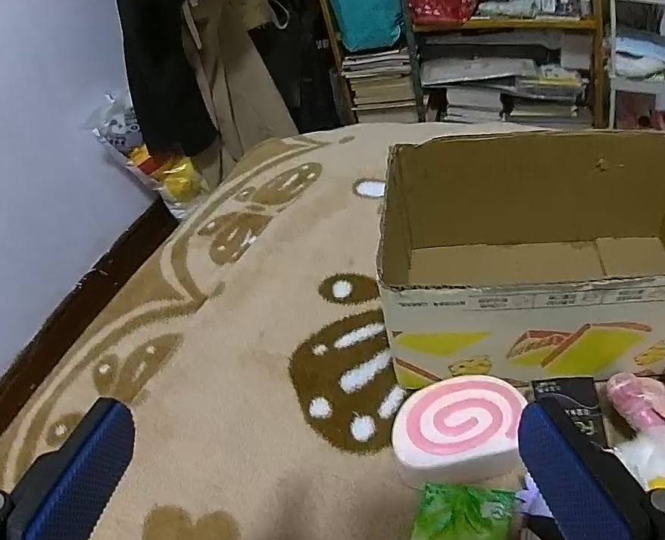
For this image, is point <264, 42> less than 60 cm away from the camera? no
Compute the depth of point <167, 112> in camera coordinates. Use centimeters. That's 107.4 cm.
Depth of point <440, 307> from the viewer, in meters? It's 0.247 m away.
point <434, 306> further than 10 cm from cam yes
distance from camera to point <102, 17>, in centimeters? I'd estimate 105.7 cm.
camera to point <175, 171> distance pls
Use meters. Its depth is about 1.210 m.
